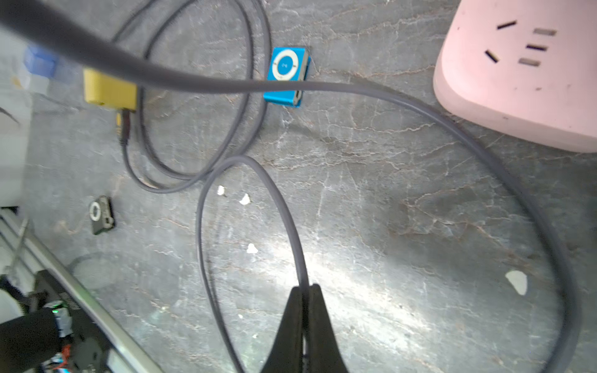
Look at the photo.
Along the viewing direction, how far away is point (214, 217) in mm? A rough figure will do. Answer: Roughly 203 millimeters
How far does the camera sit from point (503, 212) in mm? A rough figure will do. Answer: Roughly 118 millimeters
Estimate the camera's range to point (389, 217). (in mm) A rough figure will do. Answer: Roughly 141 millimeters
does point (413, 353) sit closer to the lens than point (100, 91) does Answer: Yep
What depth would a depth sensor at the camera report for point (472, 176) in mm? A rough figure will do. Answer: Roughly 124 millimeters
From the camera's point of view, is point (367, 232) more than 70 millimeters away? Answer: Yep
